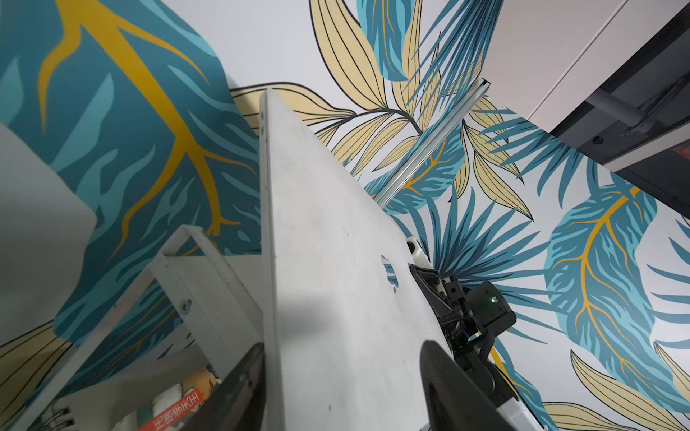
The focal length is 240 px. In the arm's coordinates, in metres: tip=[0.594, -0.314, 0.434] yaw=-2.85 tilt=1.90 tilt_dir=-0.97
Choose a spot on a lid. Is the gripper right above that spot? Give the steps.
Lid: pixel (336, 261)
Spot straight below the gripper: (320, 379)
Error right in the picture ≈ -0.019 m (measured in the arm's xy plane; from this camera angle, the point appears right of the landing spot)
Error up in the picture ≈ 0.058 m
Picture right, in the arm's axes = (cos(yaw), sin(yaw)) = (cos(-2.85), sin(-2.85)) = (-0.958, -0.287)
Picture up, in the arm's axes = (-sin(yaw), cos(yaw)) = (0.287, -0.958)
Move = error right × picture right + error up × picture up = -0.019 × (-0.958, -0.287) + 0.058 × (0.287, -0.958) = (0.035, -0.050) m
Target = tip + move = (0.594, -0.314) + (0.035, -0.050) = (0.629, -0.364) m
Distance to move = √(0.035² + (-0.050)²) = 0.061 m
Lined up (within 0.02 m)? 0.061 ≥ 0.02, so no
